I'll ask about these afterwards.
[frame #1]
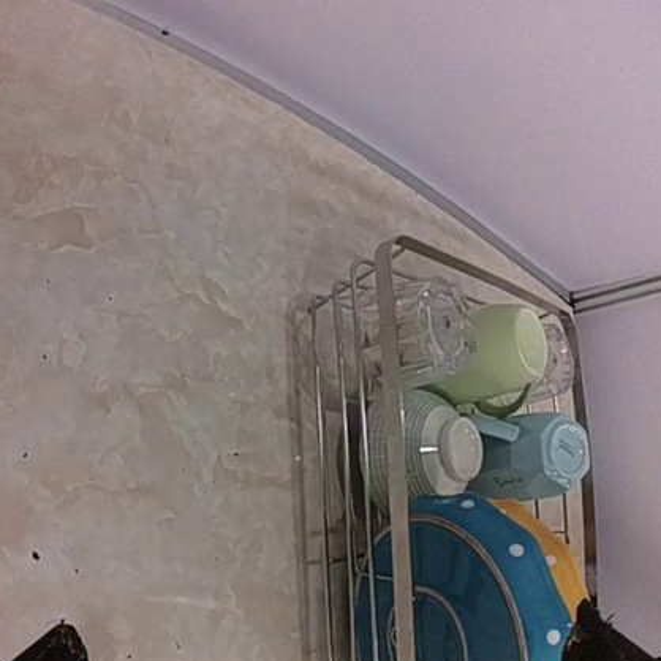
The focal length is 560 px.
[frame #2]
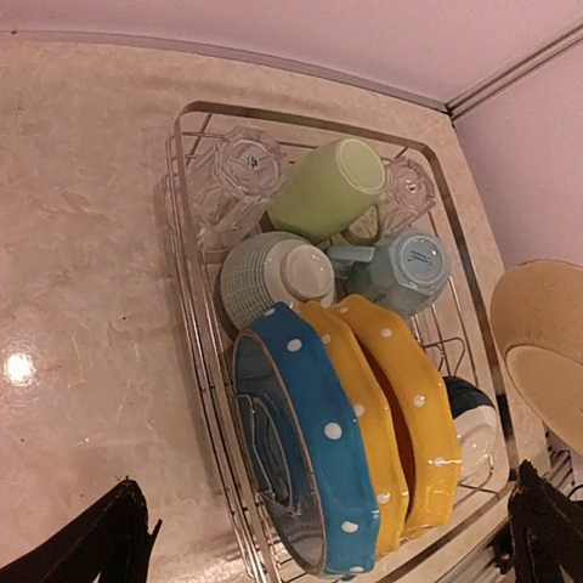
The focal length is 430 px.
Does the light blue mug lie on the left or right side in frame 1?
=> right
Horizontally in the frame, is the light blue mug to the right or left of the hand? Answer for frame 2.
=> right
